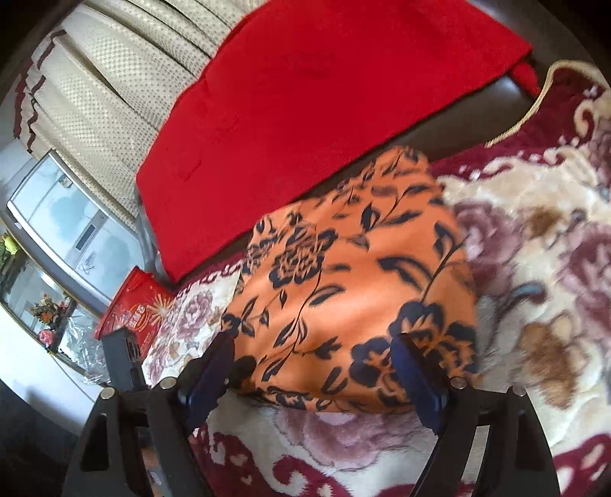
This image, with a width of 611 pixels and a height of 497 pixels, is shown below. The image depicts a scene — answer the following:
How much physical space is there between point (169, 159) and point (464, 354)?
847 mm

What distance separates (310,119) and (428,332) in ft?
1.41

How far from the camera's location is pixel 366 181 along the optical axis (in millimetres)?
261

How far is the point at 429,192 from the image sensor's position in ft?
0.61

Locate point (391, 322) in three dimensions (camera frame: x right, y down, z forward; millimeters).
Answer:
(50, 32, 133)

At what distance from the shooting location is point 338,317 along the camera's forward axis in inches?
6.28

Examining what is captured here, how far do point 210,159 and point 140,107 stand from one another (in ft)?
1.92

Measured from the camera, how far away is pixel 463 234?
189 mm

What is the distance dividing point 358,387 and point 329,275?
0.09 metres

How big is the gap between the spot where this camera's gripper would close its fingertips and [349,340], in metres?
0.03

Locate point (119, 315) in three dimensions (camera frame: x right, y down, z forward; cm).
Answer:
(-58.4, 14.5, 54.0)

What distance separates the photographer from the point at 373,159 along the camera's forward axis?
0.36 meters

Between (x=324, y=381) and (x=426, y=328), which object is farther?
(x=324, y=381)

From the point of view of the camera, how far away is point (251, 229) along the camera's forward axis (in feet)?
1.81

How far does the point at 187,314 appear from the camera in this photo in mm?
545

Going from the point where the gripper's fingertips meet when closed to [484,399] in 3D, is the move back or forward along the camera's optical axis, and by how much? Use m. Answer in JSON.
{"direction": "back", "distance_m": 0.071}

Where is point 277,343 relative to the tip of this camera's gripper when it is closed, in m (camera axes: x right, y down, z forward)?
(-0.027, 0.026, 0.058)

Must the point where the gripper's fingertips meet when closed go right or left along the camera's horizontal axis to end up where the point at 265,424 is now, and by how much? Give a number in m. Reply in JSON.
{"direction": "left", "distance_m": 0.045}

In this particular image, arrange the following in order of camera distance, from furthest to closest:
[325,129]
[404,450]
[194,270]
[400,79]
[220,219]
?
[194,270]
[220,219]
[325,129]
[400,79]
[404,450]

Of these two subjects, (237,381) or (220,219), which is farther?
(220,219)

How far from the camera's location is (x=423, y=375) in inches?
3.04

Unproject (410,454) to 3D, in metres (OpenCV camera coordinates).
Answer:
(0.070, 0.127, 0.111)

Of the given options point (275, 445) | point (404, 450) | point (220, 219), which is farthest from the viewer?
point (220, 219)

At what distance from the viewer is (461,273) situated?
0.424 ft

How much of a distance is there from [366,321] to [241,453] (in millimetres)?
203

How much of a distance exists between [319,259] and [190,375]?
0.16 meters
